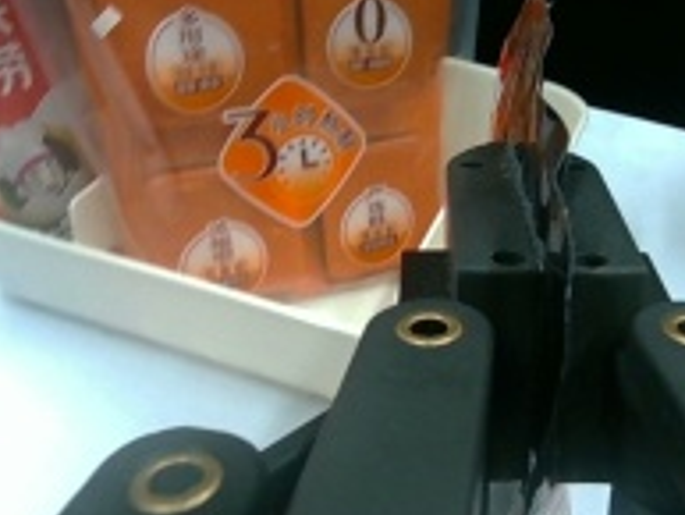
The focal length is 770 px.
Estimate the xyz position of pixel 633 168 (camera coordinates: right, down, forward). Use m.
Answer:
(0.181, -0.055, 0.458)

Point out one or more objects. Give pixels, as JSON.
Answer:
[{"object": "sachet", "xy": [534, 33]}]

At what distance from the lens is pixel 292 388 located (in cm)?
31.4

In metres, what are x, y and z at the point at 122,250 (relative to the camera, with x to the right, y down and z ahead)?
(-0.086, -0.003, 0.325)

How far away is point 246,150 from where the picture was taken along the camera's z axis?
11.96 inches

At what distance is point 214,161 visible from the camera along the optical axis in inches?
11.87

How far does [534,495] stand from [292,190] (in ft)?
0.775

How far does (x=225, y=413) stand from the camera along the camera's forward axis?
12.00 inches

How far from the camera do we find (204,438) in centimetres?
6.7

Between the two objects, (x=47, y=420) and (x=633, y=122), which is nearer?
(x=47, y=420)

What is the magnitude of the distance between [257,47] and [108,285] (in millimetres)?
106

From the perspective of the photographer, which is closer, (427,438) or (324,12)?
(427,438)

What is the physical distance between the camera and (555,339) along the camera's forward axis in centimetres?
8.7

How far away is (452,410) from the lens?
0.067 metres

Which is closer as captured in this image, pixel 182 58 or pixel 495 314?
pixel 495 314

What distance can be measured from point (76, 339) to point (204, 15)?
0.470ft

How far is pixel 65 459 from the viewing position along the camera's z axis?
289mm

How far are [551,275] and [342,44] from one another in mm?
230
